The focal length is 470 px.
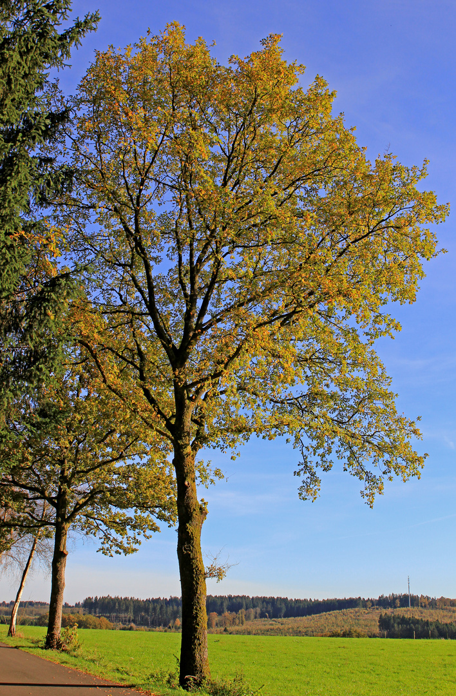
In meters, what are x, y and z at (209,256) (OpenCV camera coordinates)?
(-0.54, -2.66, 13.66)

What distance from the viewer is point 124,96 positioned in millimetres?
12297

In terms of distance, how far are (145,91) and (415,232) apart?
847 cm

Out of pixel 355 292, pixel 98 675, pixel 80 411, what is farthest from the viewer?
pixel 80 411

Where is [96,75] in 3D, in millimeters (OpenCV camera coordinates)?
(-3727, -7700, 13250)

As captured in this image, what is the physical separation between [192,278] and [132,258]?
188 centimetres

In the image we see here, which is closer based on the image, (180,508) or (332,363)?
(180,508)

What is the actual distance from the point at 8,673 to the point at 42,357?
28.3ft

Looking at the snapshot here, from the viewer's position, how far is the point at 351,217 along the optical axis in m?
12.8

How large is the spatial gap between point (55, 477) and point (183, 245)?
14.1m

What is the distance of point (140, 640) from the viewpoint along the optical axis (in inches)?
1825

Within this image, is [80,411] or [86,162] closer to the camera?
[86,162]

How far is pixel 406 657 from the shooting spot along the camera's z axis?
39.3m

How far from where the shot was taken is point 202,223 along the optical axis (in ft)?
43.5

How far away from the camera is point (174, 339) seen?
576 inches

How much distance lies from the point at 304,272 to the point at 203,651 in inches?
361

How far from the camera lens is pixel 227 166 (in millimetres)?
14008

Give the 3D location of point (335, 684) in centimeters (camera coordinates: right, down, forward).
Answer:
(553, 1735, 2414)

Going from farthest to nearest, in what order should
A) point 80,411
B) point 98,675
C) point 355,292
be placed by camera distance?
1. point 80,411
2. point 98,675
3. point 355,292

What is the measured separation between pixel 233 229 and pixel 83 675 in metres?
12.9

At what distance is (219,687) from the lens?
989 centimetres

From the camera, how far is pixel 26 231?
41.5 feet

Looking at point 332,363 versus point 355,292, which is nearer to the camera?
point 355,292
